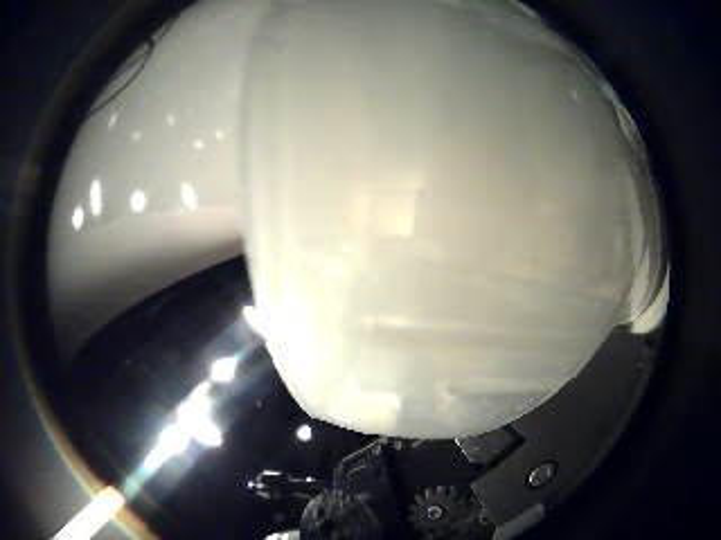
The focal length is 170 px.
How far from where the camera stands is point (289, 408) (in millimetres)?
2411

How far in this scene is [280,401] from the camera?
242.2cm
